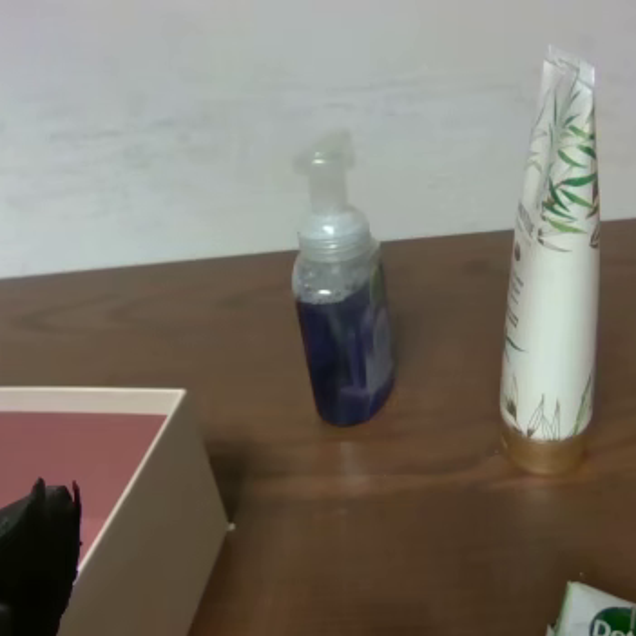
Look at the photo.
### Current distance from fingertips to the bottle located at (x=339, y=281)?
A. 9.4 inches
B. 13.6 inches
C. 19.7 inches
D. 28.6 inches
A.

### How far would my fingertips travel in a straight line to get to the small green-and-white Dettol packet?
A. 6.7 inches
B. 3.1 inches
A.

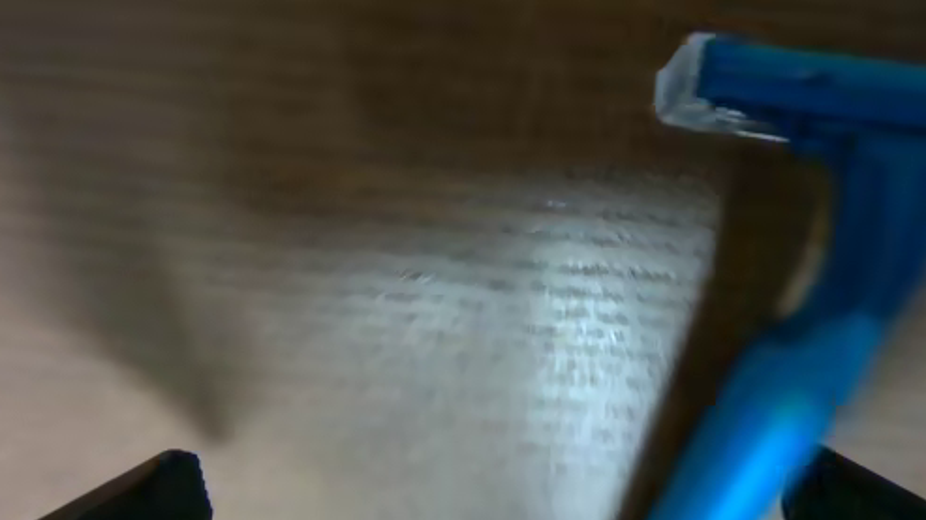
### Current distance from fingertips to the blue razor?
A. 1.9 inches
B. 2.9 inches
B.

